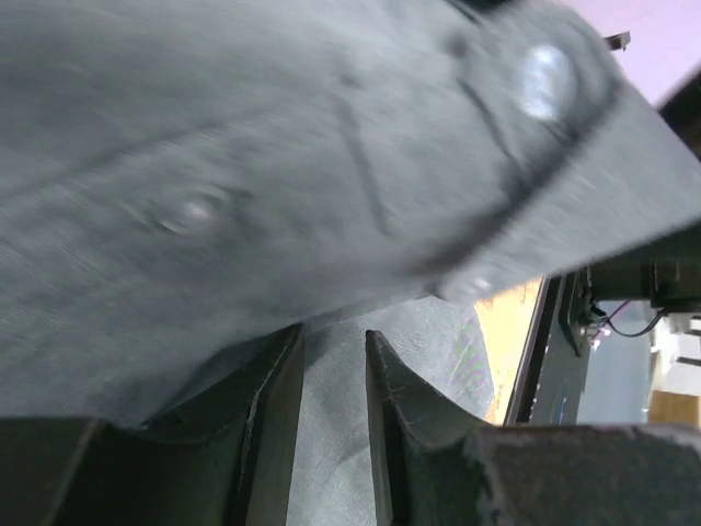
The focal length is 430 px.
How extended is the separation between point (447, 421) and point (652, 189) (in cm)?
5.9

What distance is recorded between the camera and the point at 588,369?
51.3cm

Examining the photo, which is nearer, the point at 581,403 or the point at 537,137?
the point at 537,137

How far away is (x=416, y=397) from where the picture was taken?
0.09 m

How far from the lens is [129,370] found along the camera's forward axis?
99mm

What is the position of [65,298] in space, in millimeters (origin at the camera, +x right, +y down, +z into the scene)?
(-57, 6, 82)

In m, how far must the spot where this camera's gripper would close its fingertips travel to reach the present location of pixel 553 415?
0.35

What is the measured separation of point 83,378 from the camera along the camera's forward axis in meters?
0.09

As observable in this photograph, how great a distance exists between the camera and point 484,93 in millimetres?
73

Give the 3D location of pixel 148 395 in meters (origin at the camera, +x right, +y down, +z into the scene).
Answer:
(-0.053, 0.032, 0.106)

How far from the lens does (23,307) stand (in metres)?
0.08

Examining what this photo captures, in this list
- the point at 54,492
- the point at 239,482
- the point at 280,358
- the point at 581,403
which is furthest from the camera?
the point at 581,403

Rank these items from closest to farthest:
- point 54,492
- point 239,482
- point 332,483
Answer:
point 54,492 → point 239,482 → point 332,483

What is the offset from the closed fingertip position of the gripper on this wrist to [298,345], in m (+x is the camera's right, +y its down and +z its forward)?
(-0.010, 0.000, -0.016)

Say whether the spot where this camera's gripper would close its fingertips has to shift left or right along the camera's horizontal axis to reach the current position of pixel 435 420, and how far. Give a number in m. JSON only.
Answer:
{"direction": "right", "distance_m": 0.022}

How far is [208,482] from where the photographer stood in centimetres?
5.2

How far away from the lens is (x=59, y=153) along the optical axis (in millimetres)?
73

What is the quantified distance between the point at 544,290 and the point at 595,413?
0.22m

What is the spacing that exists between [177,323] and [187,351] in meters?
0.01

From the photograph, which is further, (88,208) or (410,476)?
(88,208)

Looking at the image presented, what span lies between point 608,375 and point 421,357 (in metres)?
0.53

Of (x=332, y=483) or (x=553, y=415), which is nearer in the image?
(x=332, y=483)

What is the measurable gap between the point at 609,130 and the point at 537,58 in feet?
0.06

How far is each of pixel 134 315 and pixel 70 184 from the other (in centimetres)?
3.1

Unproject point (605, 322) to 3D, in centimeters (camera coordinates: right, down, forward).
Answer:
(32.1, 7.3, 54.8)

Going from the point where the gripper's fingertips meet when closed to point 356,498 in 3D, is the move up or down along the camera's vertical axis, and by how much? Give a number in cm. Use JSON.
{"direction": "down", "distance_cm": 6.8}

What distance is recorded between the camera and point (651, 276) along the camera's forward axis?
44.9cm
